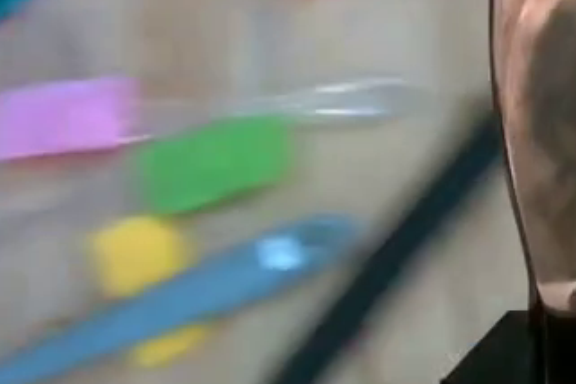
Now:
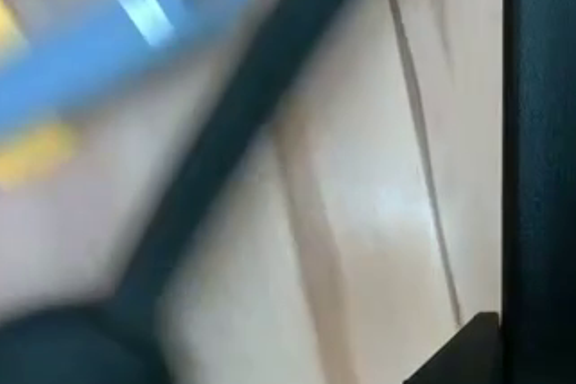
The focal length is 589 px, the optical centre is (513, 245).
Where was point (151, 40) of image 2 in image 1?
[281, 273]
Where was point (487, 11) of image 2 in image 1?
[523, 261]
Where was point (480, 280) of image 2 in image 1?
out of view
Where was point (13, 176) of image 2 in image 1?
[158, 364]
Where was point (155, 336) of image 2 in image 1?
out of view
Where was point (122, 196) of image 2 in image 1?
out of view
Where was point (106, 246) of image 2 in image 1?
out of view
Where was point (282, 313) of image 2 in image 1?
out of view
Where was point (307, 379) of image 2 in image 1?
out of view
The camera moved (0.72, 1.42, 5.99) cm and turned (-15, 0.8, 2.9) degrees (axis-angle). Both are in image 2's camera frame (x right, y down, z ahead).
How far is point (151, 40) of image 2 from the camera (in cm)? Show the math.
Match in image 1: (281, 273)
Lens distortion: small
Without the rotation = (281, 273) rotated by (15, -0.8, -2.9) degrees = (265, 129)
Shift in x = 265 − 151 = 114 px
Pixels from centre = 265 − 513 = -248 px
Depth = (focal length × move right − pixels from centre × move ahead) ÷ shift = (589 × 0.72 − (-248) × 5.99) ÷ 114 = (424.08 − (-1485.52)) ÷ 114 = 1909.6 ÷ 114 = 16.8 cm
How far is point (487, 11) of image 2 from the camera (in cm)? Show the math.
Match in image 1: (523, 261)
Lens distortion: small
Without the rotation = (523, 261) rotated by (15, -0.8, -2.9) degrees = (512, 104)
Shift in y = 104 − 11 = 93 px
Pixels from centre = 104 − 245 = -141 px
Depth = (focal length × move down − pixels from centre × move ahead) ÷ shift = (589 × 1.42 − (-141) × 5.99) ÷ 93 = (836.38 − (-844.59)) ÷ 93 = 1680.97 ÷ 93 = 18.1 cm
